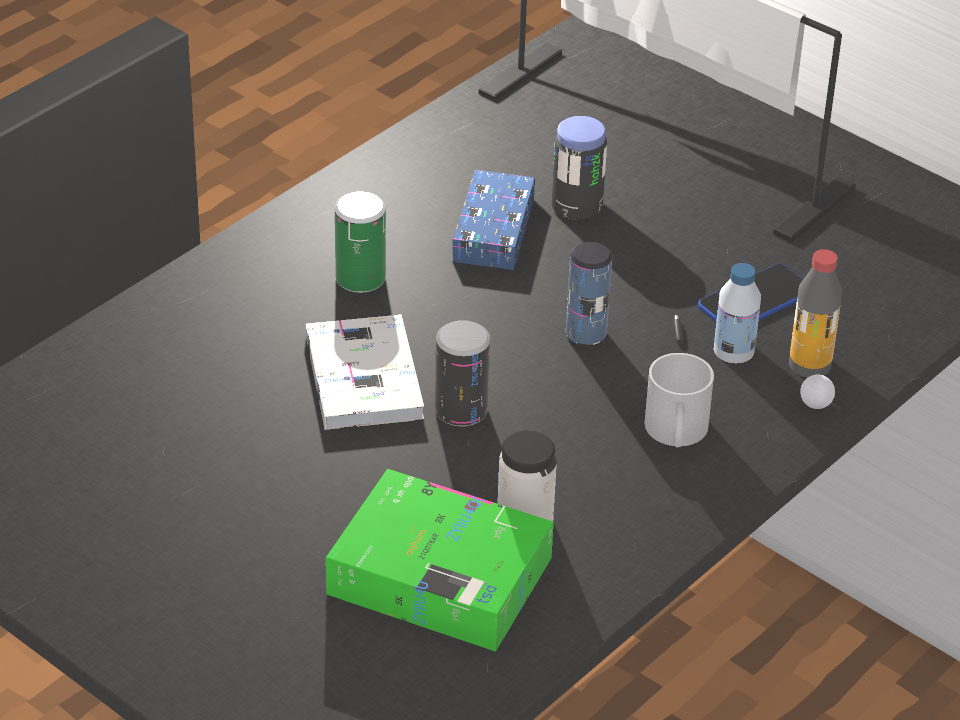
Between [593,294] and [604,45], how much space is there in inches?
27.88

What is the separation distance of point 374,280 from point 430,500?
467mm

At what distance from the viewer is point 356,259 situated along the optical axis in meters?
3.321

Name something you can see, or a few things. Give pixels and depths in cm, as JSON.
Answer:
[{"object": "book", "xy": [364, 372], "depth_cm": 320.7}, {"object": "ball", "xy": [817, 391], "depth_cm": 317.9}]

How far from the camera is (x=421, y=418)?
3174 millimetres

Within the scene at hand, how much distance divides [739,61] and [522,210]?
0.355m

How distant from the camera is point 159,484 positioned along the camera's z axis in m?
3.074

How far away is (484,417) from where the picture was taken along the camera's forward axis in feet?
10.413

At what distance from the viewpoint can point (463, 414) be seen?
3.148m

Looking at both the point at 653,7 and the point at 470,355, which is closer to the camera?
the point at 470,355

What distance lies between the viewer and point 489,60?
532.3 centimetres

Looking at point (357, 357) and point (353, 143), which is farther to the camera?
point (353, 143)

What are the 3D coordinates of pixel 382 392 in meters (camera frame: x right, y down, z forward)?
(-0.121, 0.040, 3.178)

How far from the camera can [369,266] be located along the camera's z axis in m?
3.331

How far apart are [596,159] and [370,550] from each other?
76.0cm

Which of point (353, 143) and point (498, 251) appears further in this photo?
point (353, 143)

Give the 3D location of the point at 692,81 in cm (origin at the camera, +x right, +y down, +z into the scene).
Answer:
(31.1, -40.8, 375.5)

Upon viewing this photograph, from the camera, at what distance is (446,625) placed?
2.886 meters
